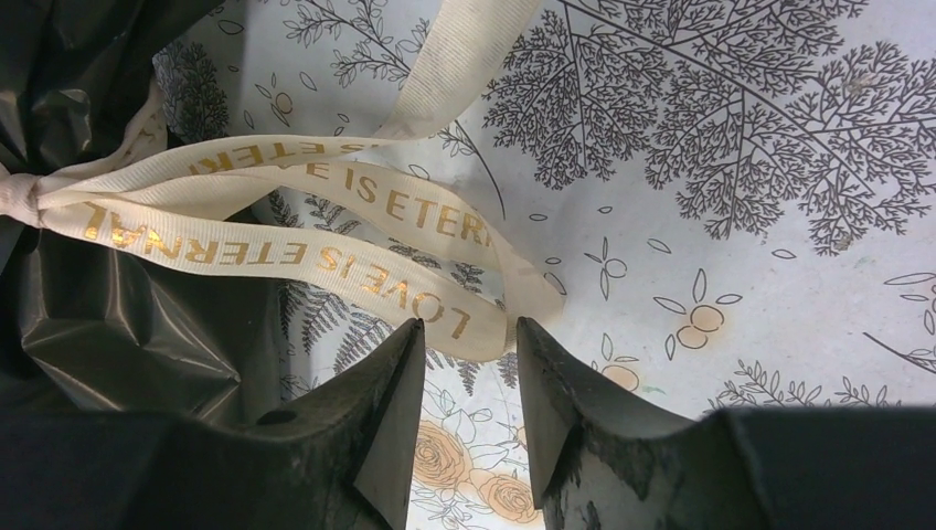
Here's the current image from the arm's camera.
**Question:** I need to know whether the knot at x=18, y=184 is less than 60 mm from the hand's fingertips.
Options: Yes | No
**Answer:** No

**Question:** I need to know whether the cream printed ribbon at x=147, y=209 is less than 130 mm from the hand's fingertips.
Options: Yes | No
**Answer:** Yes

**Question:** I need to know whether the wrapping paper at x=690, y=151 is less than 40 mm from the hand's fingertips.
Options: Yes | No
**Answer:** No

